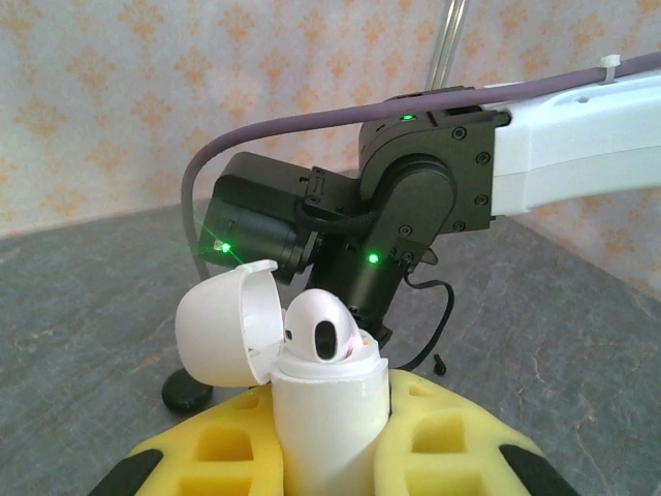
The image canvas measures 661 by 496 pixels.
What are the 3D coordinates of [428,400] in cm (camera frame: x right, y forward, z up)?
(1.9, 7.4, -2.8)

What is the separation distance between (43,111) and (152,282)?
0.271m

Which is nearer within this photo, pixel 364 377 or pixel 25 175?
pixel 364 377

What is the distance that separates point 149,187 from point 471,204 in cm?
60.7

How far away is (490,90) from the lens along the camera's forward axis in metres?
0.202

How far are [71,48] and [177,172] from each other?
0.228 metres

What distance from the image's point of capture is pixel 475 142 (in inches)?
7.35

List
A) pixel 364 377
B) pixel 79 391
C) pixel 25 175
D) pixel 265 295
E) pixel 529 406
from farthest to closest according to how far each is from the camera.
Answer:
pixel 25 175 > pixel 529 406 > pixel 79 391 > pixel 265 295 > pixel 364 377

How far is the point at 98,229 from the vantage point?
2.032ft

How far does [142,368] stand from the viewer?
1.421 ft

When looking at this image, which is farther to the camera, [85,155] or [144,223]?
[144,223]

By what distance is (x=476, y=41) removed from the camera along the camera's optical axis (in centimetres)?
85.0

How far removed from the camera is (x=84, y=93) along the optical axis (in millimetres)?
555

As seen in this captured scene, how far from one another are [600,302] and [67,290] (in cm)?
77.4

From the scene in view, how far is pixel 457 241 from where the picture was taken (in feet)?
2.397

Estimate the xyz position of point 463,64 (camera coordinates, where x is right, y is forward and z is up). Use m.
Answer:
(0.303, 0.889, 0.406)

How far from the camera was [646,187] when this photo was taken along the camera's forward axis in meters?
0.202

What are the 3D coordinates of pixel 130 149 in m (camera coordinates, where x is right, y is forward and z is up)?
(-0.304, 0.630, 0.155)

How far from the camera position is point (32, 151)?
55.4 centimetres

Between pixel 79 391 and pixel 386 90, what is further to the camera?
pixel 386 90

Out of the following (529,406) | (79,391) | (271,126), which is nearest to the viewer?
(271,126)

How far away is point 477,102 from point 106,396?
0.419 metres

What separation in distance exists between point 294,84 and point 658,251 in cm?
70.0
